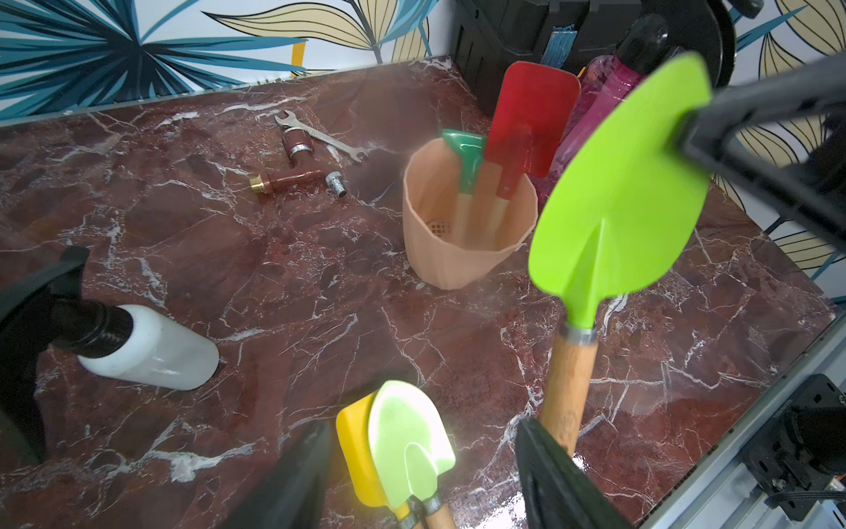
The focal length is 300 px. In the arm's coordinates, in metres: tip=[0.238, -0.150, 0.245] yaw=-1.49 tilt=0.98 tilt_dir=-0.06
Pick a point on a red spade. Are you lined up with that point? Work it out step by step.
Red spade: pixel (531, 119)
Going straight down, the gripper lands at: (379, 433)
Offset right in the image ~ 0.116 m
Offset up in the image ~ 0.240 m
Image right, in the arm's axes = (cos(yaw), sin(yaw)) = (cos(-1.49), sin(-1.49)) = (0.081, -0.997)
Image up, in the arm's axes = (-sin(yaw), cos(yaw)) = (0.997, 0.081)
Move = offset right * image right + offset up * image up = 0.116 * (0.081, -0.997) + 0.240 * (0.997, 0.081) = (0.249, -0.096) m
Target = tip + move = (0.238, -0.150) + (0.249, -0.096) = (0.487, -0.246) m
Distance to move = sqrt(0.249**2 + (-0.096)**2) = 0.267 m
Lined up (within 0.02 m)? 0.267 >= 0.02, so no
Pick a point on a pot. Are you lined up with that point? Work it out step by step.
Pot: pixel (448, 261)
Going straight down, the gripper lands at: (379, 433)
Offset right in the image ~ 0.053 m
Offset up in the image ~ 0.136 m
Image right, in the arm's axes = (cos(yaw), sin(yaw)) = (cos(-1.49), sin(-1.49)) = (0.081, -0.997)
Image up, in the arm's axes = (-sin(yaw), cos(yaw)) = (0.997, 0.081)
Move = offset right * image right + offset up * image up = 0.053 * (0.081, -0.997) + 0.136 * (0.997, 0.081) = (0.140, -0.042) m
Target = tip + move = (0.238, -0.150) + (0.140, -0.042) = (0.378, -0.192) m
Distance to move = sqrt(0.140**2 + (-0.042)**2) = 0.146 m
Lined up (within 0.02 m)? 0.146 >= 0.02, so no
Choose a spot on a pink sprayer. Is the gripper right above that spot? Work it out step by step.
Pink sprayer: pixel (594, 105)
Going straight down, the gripper lands at: (379, 433)
Offset right in the image ~ 0.228 m
Offset up in the image ~ 0.322 m
Image right, in the arm's axes = (cos(yaw), sin(yaw)) = (cos(-1.49), sin(-1.49)) = (0.081, -0.997)
Image up, in the arm's axes = (-sin(yaw), cos(yaw)) = (0.997, 0.081)
Move = offset right * image right + offset up * image up = 0.228 * (0.081, -0.997) + 0.322 * (0.997, 0.081) = (0.340, -0.201) m
Target = tip + move = (0.238, -0.150) + (0.340, -0.201) = (0.578, -0.351) m
Distance to move = sqrt(0.340**2 + (-0.201)**2) = 0.395 m
Lined up (within 0.02 m)? 0.395 >= 0.02, so no
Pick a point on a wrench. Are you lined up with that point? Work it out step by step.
Wrench: pixel (320, 135)
Going straight down, the gripper lands at: (379, 433)
Offset right in the image ~ -0.110 m
Offset up in the image ~ 0.370 m
Image right, in the arm's axes = (cos(yaw), sin(yaw)) = (cos(-1.49), sin(-1.49)) = (0.081, -0.997)
Image up, in the arm's axes = (-sin(yaw), cos(yaw)) = (0.997, 0.081)
Move = offset right * image right + offset up * image up = -0.110 * (0.081, -0.997) + 0.370 * (0.997, 0.081) = (0.360, 0.140) m
Target = tip + move = (0.238, -0.150) + (0.360, 0.140) = (0.598, -0.010) m
Distance to move = sqrt(0.360**2 + 0.140**2) = 0.386 m
Lined up (within 0.02 m)? 0.386 >= 0.02, so no
